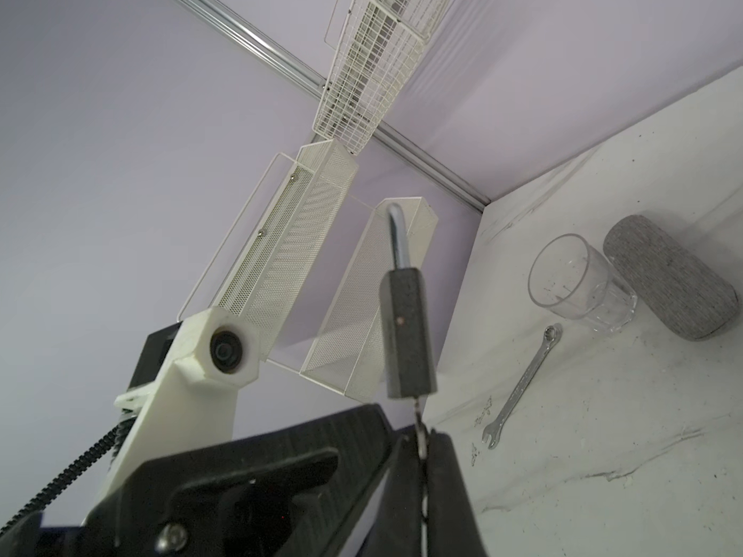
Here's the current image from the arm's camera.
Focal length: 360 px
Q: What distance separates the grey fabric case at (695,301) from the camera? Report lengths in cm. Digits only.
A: 30.7
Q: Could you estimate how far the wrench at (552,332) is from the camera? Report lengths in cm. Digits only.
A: 47.2
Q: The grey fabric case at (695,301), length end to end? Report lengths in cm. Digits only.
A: 14.9
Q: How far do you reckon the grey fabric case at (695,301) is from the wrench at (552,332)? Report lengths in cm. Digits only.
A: 18.7
